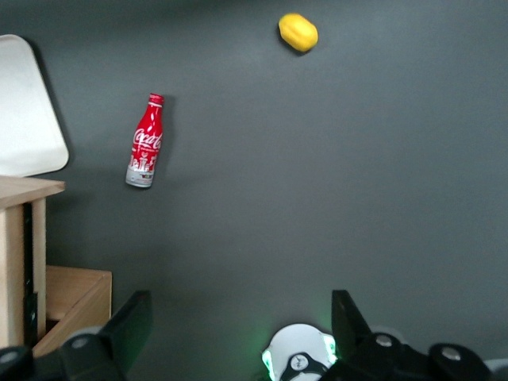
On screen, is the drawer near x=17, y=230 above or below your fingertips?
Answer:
above
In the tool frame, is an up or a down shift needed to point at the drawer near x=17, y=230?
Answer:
down
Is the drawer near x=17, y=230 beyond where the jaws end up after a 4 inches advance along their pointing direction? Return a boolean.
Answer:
true
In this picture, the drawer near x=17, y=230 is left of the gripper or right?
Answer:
left
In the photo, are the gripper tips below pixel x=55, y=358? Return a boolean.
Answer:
false
